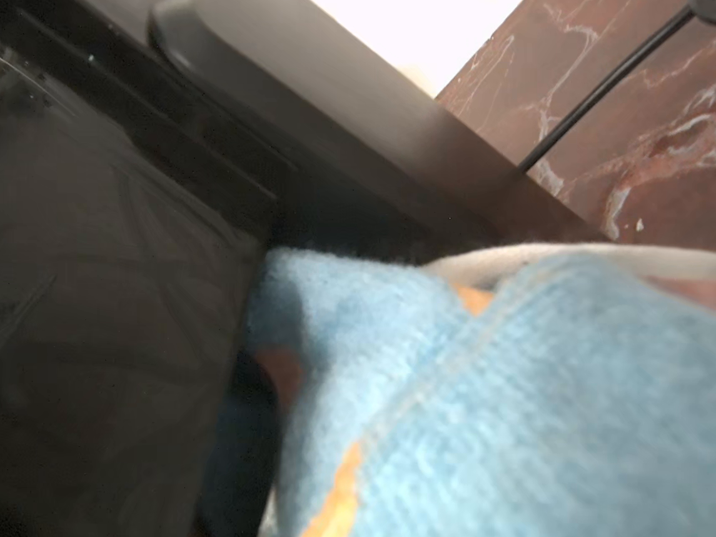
Q1. Roughly how much farther back than the point at [713, 185] is the point at [573, 50]? (Unit: m) No need to be exact.
A1. 0.11m

Q2. Of the two, the point at [669, 171] and the point at [555, 24], which one is farther back?
A2. The point at [555, 24]

Q3. How far away does the point at [599, 144] sit from the point where this was shot? (Unit: m) No need to be exact.
A3. 0.24m

Q4. What's the range from the camera to the point at [501, 33]? (Unit: m) No need to be exact.
A4. 0.38m

Q5. What's the distance to the point at [414, 55] from the camera position? (Unit: m) No need to be exact.
A5. 0.46m

Q6. Can you estimate how far the point at [555, 24] is from the point at [414, 55]? (Unit: m) No need to be exact.
A6. 0.17m

Q7. Compute the norm of the vector from the point at [599, 144] to the point at [501, 33]. (Unit: m) No need to be exact.
A7. 0.20m

